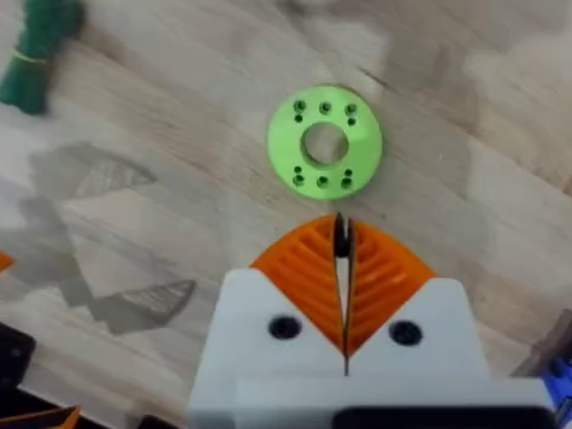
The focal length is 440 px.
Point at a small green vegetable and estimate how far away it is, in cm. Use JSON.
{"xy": [34, 46], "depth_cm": 31.8}
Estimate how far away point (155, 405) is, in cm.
47.2
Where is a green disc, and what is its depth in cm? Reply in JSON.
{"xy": [325, 140], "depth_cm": 35.8}
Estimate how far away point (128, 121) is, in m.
0.357
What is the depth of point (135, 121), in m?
0.357
